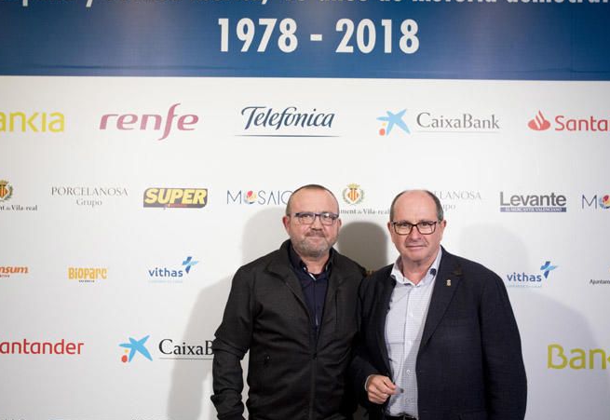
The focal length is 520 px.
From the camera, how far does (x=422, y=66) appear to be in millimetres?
2759

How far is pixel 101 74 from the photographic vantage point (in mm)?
2815

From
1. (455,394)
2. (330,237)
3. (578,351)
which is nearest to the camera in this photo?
(455,394)

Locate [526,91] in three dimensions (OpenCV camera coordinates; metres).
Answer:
(1.18, -0.63, 2.72)

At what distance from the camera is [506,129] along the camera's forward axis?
2.71m

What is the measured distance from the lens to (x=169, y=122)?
2.77 meters

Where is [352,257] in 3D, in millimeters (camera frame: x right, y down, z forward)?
(251, 251, 2709)

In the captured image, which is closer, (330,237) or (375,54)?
(330,237)

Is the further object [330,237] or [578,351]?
[578,351]

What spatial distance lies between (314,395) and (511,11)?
2.21m

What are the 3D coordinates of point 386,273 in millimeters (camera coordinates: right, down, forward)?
(335, 259, 2094)

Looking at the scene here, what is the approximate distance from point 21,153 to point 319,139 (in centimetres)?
160

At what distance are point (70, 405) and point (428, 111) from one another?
246 cm

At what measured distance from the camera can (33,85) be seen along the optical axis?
9.29 ft

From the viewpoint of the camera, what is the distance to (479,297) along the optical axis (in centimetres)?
184

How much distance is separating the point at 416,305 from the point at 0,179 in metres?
2.30

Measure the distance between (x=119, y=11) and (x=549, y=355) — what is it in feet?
9.63

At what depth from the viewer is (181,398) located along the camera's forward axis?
108 inches

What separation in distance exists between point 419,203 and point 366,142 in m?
0.87

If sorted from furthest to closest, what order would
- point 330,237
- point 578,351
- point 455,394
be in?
1. point 578,351
2. point 330,237
3. point 455,394

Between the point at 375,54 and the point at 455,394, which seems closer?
the point at 455,394

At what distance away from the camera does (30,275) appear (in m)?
2.77

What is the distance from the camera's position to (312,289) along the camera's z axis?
85.4 inches
